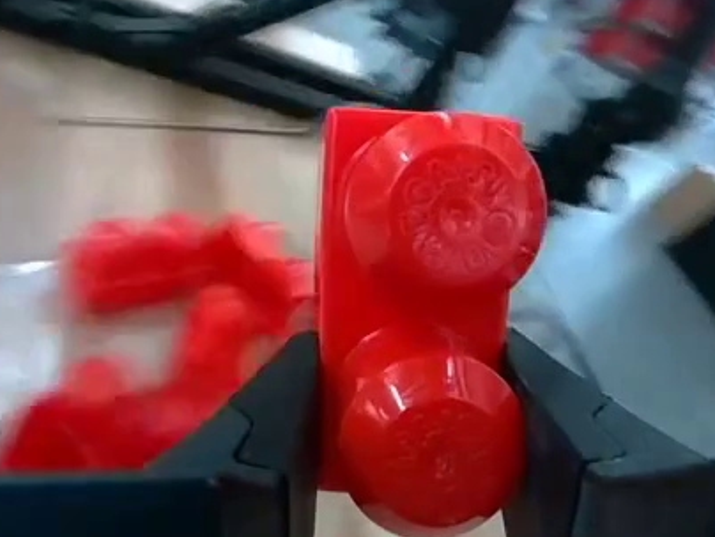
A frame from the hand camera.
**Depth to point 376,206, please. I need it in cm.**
Point 376,206 has a depth from the camera of 8 cm.

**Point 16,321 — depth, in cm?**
The depth of point 16,321 is 26 cm.

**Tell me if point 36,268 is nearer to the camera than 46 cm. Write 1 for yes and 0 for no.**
1

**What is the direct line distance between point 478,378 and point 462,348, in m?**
Taking depth into account, point 478,378 and point 462,348 are 0.01 m apart.

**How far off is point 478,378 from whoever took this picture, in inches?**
In this image, the depth of point 478,378 is roughly 3 in.

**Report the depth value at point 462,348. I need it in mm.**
Point 462,348 is at a depth of 89 mm.

